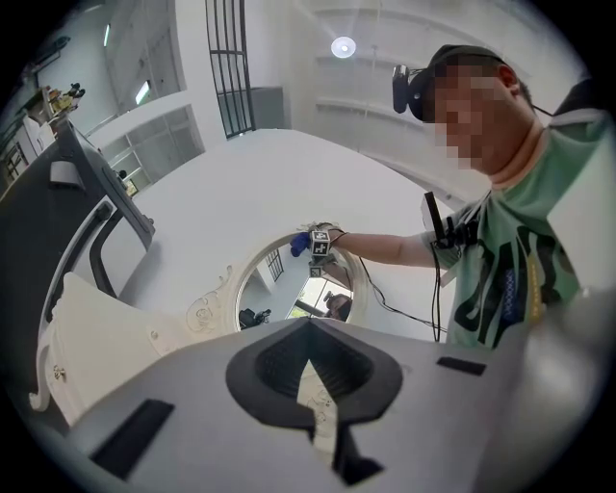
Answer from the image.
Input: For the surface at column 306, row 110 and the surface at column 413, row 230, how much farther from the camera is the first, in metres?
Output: Roughly 2.64 m.
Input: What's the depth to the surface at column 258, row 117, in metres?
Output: Around 2.73 m.
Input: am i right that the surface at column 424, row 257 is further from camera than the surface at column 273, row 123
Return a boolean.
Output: False
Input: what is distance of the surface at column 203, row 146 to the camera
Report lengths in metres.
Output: Looks like 1.71 m.
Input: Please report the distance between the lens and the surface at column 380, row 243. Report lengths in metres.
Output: Roughly 0.48 m from the viewpoint.
